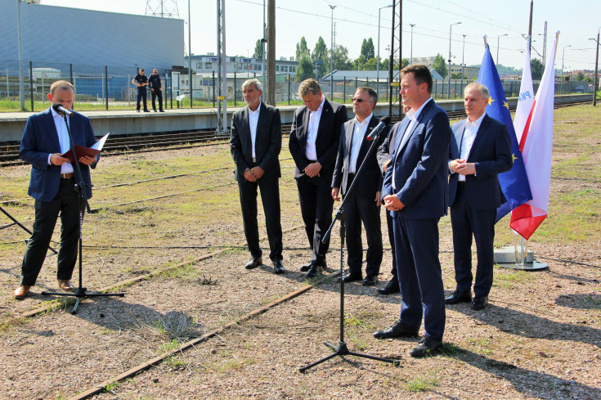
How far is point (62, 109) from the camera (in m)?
5.64
